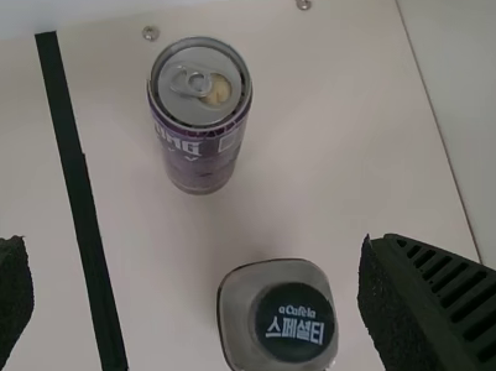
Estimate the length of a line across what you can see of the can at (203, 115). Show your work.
True span ≈ 5.1 cm
Edges: (152, 115), (246, 115)
Span in pixels = 246 - 152 = 94 px
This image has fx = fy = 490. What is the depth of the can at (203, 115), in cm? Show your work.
Depth = focal length * true span / span in pixels = 490 * 5.1 / 94 = 26.6 cm
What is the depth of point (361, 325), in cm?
39.2
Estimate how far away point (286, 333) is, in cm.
22.4
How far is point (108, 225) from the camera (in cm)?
39.3
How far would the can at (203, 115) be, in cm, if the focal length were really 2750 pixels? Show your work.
Depth = focal length * true span / span in pixels = 2750 * 5.1 / 94 = 149.2 cm
